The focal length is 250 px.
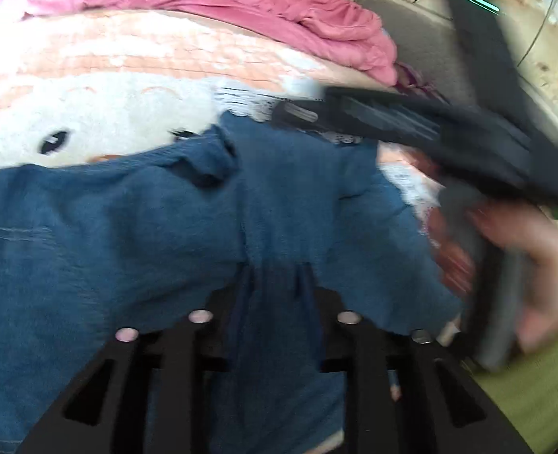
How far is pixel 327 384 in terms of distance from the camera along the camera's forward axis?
0.339 ft

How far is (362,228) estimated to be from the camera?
175mm

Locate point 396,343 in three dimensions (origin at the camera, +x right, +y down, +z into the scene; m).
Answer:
(0.038, 0.038, 0.067)

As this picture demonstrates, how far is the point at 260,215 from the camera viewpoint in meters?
0.13

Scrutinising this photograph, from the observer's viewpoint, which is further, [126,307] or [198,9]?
[198,9]

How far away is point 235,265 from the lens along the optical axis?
11.5cm

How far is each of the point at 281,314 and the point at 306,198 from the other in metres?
0.08

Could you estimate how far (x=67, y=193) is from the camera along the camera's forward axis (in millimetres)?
87

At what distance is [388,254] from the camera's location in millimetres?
172

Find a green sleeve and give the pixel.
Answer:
[545,388]

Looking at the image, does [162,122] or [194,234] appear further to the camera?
[162,122]

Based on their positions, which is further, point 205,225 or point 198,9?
point 198,9

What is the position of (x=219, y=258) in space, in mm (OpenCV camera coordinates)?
(-28, 15, 114)

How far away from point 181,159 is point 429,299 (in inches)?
8.11

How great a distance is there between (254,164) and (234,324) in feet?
0.32

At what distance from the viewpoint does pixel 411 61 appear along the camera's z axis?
109.0 centimetres

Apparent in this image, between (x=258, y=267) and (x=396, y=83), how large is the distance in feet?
3.89

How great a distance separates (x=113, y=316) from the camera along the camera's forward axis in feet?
0.26
